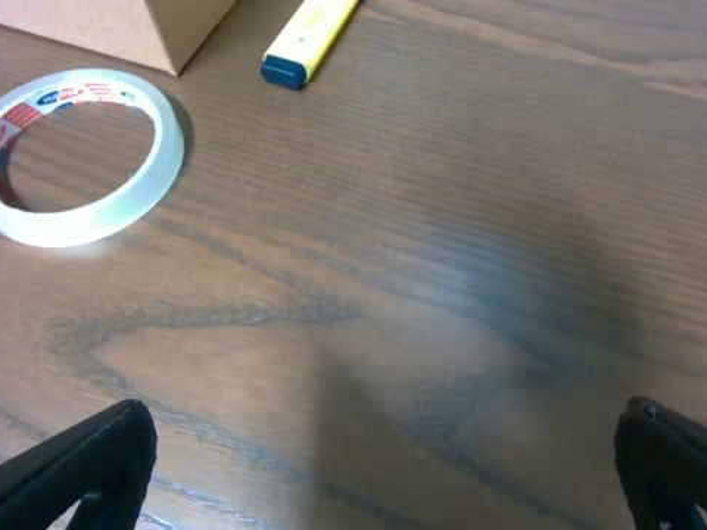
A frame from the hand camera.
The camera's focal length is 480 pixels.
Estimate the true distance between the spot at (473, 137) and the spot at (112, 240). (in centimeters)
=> 17.5 cm.
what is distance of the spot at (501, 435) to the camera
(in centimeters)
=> 17.4 cm.
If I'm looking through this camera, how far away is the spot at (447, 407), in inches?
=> 7.1 in.
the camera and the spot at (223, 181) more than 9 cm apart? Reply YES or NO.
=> YES.
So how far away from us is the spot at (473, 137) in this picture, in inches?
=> 9.4 in.
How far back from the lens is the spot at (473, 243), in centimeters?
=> 21.1 cm.
